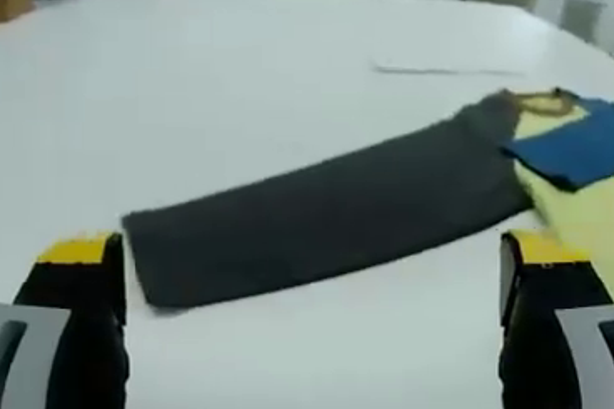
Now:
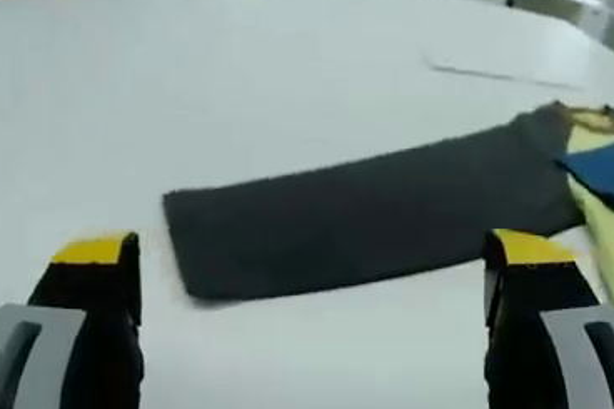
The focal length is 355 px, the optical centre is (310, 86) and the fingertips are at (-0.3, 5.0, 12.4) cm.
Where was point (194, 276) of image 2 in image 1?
[154, 288]
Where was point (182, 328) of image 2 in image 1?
[146, 335]
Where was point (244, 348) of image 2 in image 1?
[205, 348]
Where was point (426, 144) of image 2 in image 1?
[371, 145]
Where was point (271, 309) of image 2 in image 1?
[233, 312]
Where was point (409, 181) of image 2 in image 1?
[356, 181]
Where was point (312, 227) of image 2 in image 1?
[266, 234]
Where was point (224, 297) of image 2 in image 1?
[184, 305]
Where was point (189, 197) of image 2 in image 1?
[150, 217]
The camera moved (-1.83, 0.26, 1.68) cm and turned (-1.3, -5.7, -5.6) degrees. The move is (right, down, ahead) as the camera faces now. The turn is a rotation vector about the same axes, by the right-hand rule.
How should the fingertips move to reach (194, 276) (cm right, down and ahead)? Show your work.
Match in image 1: (154, 288)
Lens distortion: too large to triangulate
Estimated depth ≈ 16.5 cm
Right of the camera ≈ -6.3 cm
Down from the camera ≈ 10.3 cm
Offset = (right, down, depth) - fingertips = (-6.3, 10.3, 16.5) - (-0.3, 5.0, 12.4) = (-6.0, 5.3, 4.1) cm
If I closed now, would that point be between the fingertips? no
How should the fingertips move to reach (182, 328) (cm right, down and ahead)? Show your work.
Match in image 1: (146, 335)
Lens distortion: too large to triangulate
Estimated depth ≈ 13.7 cm
Right of the camera ≈ -6.3 cm
Down from the camera ≈ 12.0 cm
Offset = (right, down, depth) - fingertips = (-6.3, 12.0, 13.7) - (-0.3, 5.0, 12.4) = (-6.0, 7.0, 1.3) cm
If I closed now, would that point be between the fingertips? no
